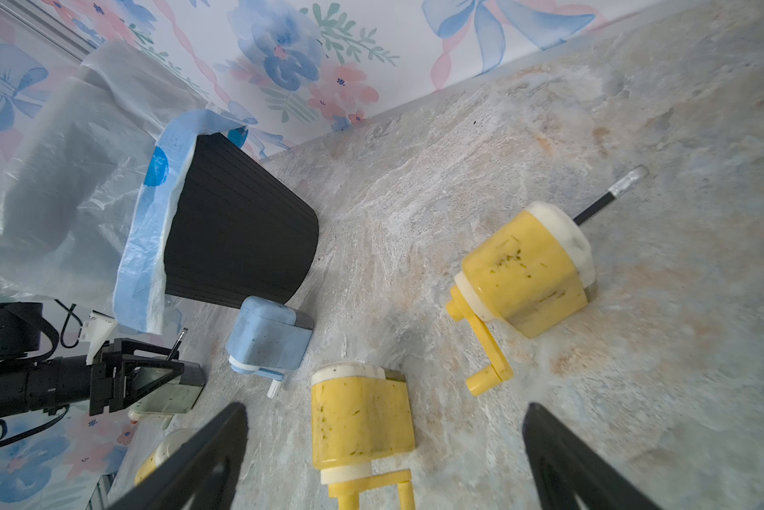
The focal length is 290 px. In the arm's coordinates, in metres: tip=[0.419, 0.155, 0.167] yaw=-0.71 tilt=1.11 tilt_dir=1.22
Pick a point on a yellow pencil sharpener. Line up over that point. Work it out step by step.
Yellow pencil sharpener: pixel (360, 406)
Going straight down, the gripper lands at: (514, 429)
Gap right in the image ≈ -0.086 m
Gap up in the image ≈ 0.012 m
Image right, in the arm's axes = (cos(yaw), sin(yaw)) = (cos(-0.71), sin(-0.71)) = (0.758, -0.652)
Image up, in the arm's axes = (-sin(yaw), cos(yaw)) = (0.652, 0.758)
Move = gap right × image right + gap up × image up = -0.086 × (0.758, -0.652) + 0.012 × (0.652, 0.758) = (-0.057, 0.065) m
New position = tip + move = (0.419, 0.155) + (-0.057, 0.065) = (0.362, 0.220) m
Distance to move = √((-0.057)² + 0.065²) = 0.086 m
Lined up before moving (within 0.02 m)? 0.086 ≥ 0.02, so no
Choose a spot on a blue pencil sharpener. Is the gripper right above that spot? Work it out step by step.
Blue pencil sharpener: pixel (270, 335)
Going straight down, the gripper lands at: (514, 429)
Gap right in the image ≈ -0.230 m
Gap up in the image ≈ 0.084 m
Image right, in the arm's axes = (cos(yaw), sin(yaw)) = (cos(-0.71), sin(-0.71)) = (0.758, -0.652)
Image up, in the arm's axes = (-sin(yaw), cos(yaw)) = (0.652, 0.758)
Move = gap right × image right + gap up × image up = -0.230 × (0.758, -0.652) + 0.084 × (0.652, 0.758) = (-0.120, 0.214) m
New position = tip + move = (0.419, 0.155) + (-0.120, 0.214) = (0.299, 0.369) m
Distance to move = √((-0.120)² + 0.214²) = 0.245 m
Lined up (within 0.02 m)? 0.245 ≥ 0.02, so no
